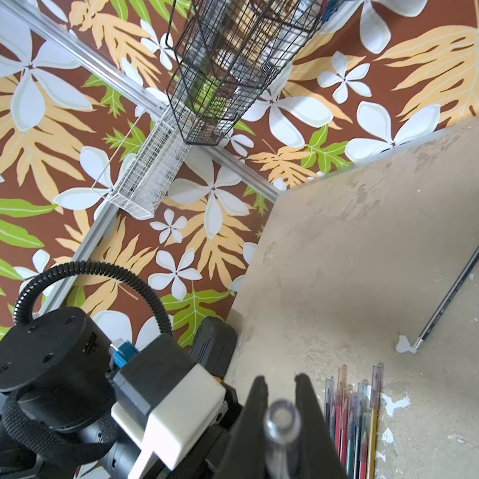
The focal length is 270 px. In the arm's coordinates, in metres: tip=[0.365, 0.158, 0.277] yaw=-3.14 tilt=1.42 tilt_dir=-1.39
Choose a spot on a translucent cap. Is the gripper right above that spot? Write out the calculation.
Translucent cap: pixel (281, 418)
Spot straight below the gripper: right of the picture
Error right in the picture: about 0.019 m, ignoring height (the point only appears left of the landing spot because of the viewpoint)
Error up in the picture: about -0.015 m
Picture right, in the arm's axes = (cos(yaw), sin(yaw)) = (cos(-3.14), sin(-3.14)) = (-1.000, -0.002)
Picture up, in the arm's axes = (-sin(yaw), cos(yaw)) = (0.002, -1.000)
Move = error right * picture right + error up * picture up = 0.019 * (-1.000, -0.002) + (-0.015) * (0.002, -1.000) = (-0.019, 0.015) m
Goal = tip + move = (0.365, 0.158) + (-0.019, 0.015) = (0.346, 0.173) m
Distance to move = sqrt((-0.019)^2 + 0.015^2) = 0.024 m
Lined up (within 0.02 m)? 0.024 >= 0.02, so no
